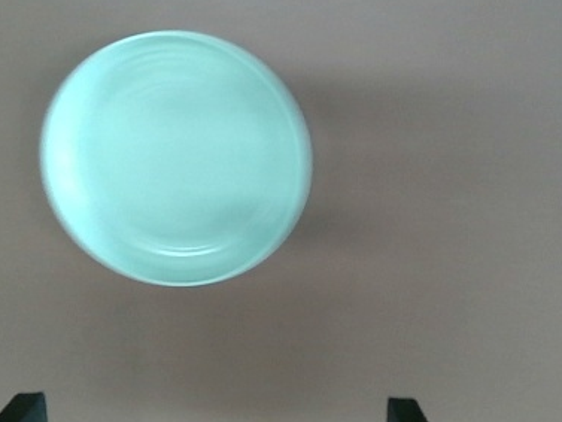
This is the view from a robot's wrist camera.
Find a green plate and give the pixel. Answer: <176, 157>
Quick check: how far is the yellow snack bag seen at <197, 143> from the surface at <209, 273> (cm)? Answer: I don't see any yellow snack bag in this image.
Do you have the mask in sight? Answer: No
